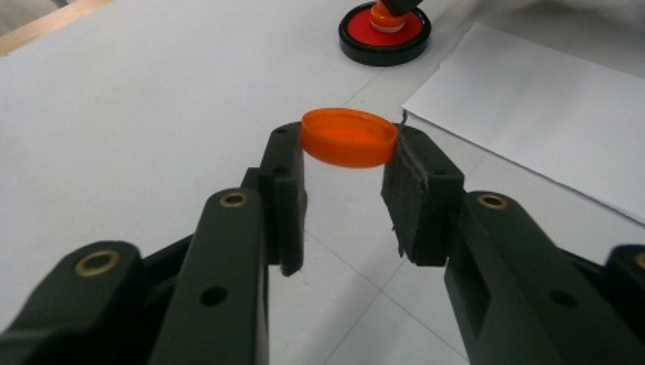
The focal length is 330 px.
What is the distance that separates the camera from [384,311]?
146mm

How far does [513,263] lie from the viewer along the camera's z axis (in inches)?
2.38

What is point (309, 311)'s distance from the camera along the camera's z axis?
0.490ft

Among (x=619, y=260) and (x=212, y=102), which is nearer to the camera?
(x=619, y=260)

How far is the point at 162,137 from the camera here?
221 mm

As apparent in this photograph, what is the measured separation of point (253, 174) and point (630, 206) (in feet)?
0.608

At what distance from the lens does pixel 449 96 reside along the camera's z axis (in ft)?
0.708

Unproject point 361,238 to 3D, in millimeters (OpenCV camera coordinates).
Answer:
(20, 28, 167)

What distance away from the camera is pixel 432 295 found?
14.8cm

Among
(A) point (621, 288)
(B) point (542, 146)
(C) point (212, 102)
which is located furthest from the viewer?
(C) point (212, 102)

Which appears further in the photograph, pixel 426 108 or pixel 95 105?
pixel 95 105

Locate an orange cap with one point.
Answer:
(350, 137)

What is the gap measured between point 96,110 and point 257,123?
0.420 feet

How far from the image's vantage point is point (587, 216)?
16.2 centimetres

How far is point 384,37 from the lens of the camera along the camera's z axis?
0.241 meters

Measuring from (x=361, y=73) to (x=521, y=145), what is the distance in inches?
4.53

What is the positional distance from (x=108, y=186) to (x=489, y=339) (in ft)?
0.705

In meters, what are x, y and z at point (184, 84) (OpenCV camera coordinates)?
(-0.105, -0.075, 0.251)
